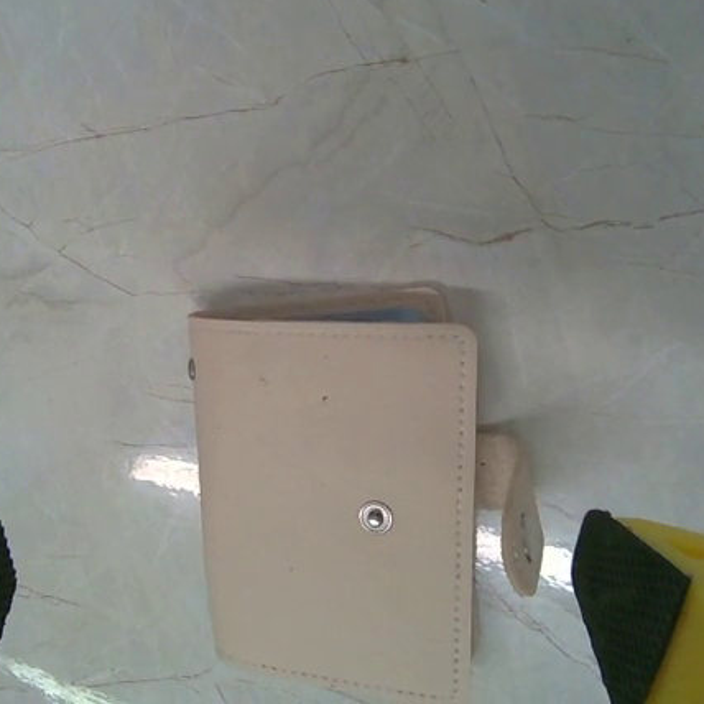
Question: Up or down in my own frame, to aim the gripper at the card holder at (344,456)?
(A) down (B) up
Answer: (A) down

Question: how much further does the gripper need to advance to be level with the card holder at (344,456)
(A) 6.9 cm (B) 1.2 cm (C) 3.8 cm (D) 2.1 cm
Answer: (A) 6.9 cm

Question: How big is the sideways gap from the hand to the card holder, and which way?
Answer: Right by 1.4 cm.

